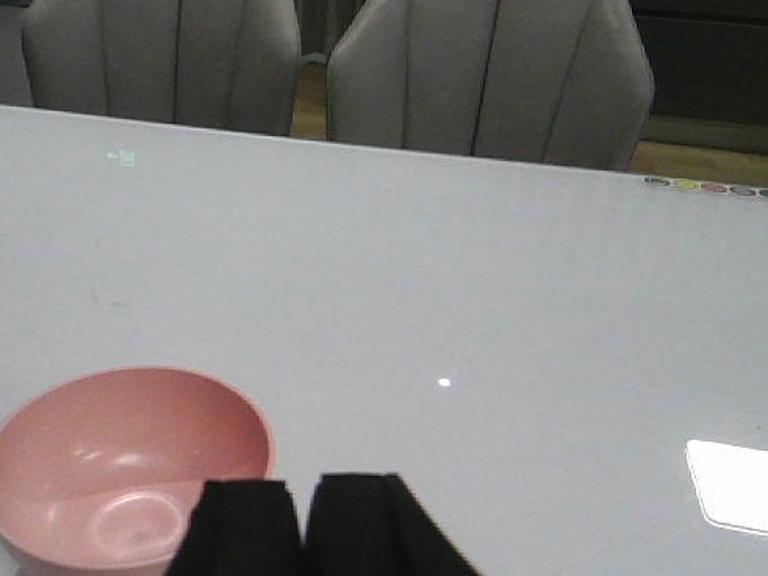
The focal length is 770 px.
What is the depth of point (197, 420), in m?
0.41
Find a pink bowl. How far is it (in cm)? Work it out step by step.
Position in the image: (89, 479)
Opposite edges: (20, 563), (208, 377)
Size in the image = √((208 − 20)² + (563 − 377)²) = 264 px
True size ≈ 13.1 cm
Distance = focal length × true size / size in the image = 770 × 13.1 / 264 = 38.2 cm
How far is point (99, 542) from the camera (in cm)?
36.8
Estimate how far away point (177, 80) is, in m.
1.36
